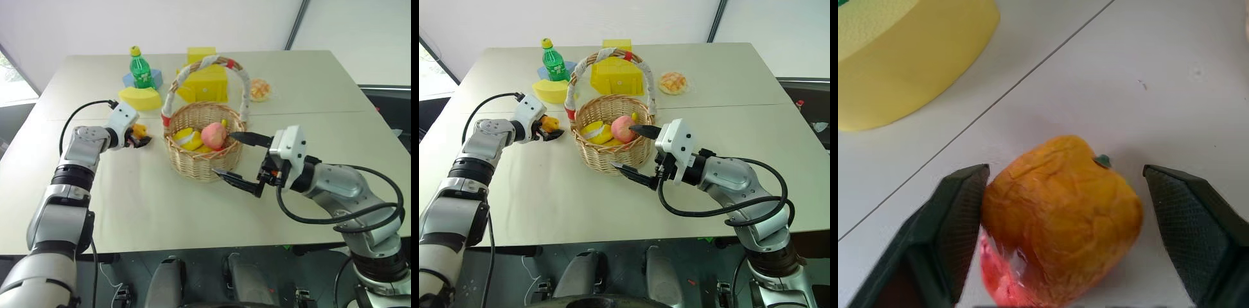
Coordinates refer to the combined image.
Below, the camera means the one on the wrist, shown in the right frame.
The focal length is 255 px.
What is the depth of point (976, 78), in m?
0.163
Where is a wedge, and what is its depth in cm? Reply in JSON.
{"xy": [902, 58], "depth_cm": 14.3}
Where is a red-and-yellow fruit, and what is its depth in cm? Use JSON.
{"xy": [1059, 218], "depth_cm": 6.9}
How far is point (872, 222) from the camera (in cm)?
13.9
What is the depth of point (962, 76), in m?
0.168
